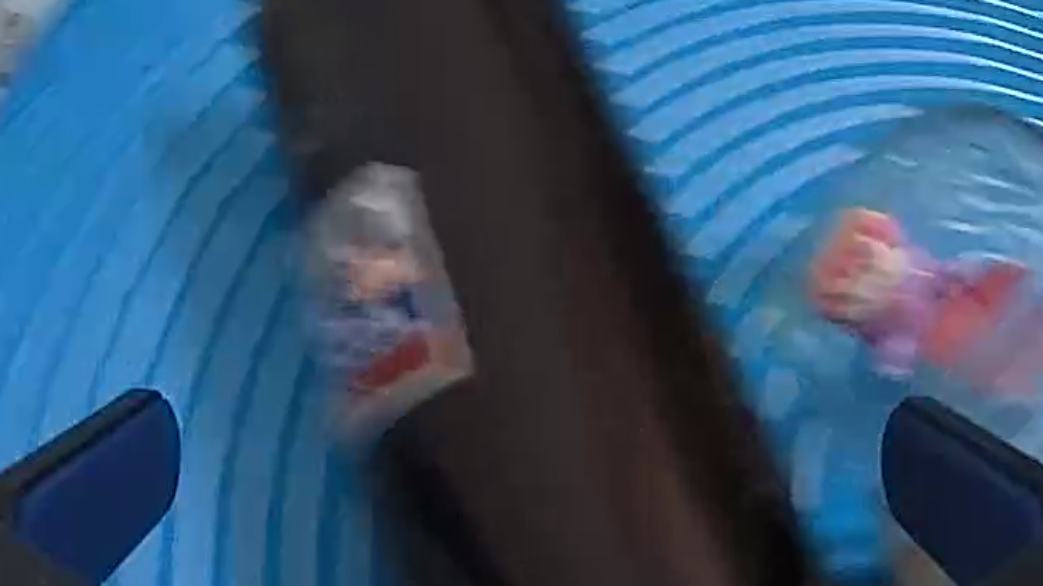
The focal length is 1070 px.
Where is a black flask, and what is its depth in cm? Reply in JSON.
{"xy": [520, 275], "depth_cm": 14.8}
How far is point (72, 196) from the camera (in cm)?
21.3
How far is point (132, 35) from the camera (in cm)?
24.2
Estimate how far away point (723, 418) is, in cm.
14.4
